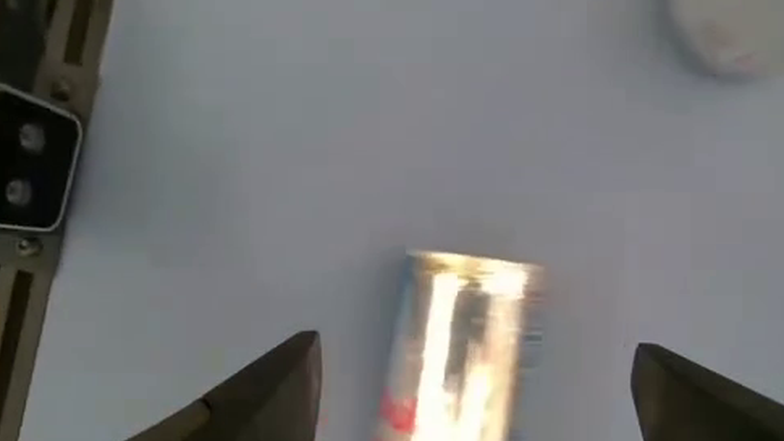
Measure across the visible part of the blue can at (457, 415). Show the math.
Actual span: about 4.1 cm
Endpoints: (382, 403), (507, 424)
Apparent span = sqrt((507 - 382)^2 + (424 - 403)^2) = 127 px
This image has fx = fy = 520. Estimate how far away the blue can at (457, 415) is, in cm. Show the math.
Depth = focal length * actual span / apparent span = 520 * 4.1 / 127 = 16.8 cm
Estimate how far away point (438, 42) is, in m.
0.203
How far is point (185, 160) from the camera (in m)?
0.191
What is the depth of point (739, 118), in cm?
22.1
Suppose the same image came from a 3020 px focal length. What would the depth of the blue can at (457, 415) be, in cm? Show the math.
Depth = focal length * actual span / apparent span = 3020 * 4.1 / 127 = 97.5 cm
